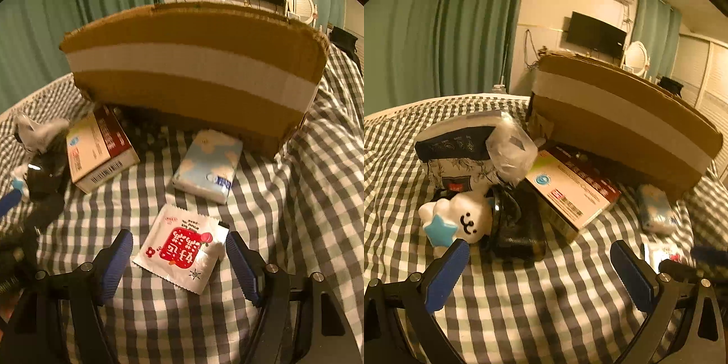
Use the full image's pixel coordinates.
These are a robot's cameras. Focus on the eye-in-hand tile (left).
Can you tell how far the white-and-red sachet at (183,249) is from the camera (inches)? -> 5 inches
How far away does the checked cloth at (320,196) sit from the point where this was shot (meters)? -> 0.11 meters
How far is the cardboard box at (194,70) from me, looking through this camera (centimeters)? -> 12 centimeters
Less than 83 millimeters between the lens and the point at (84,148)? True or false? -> False
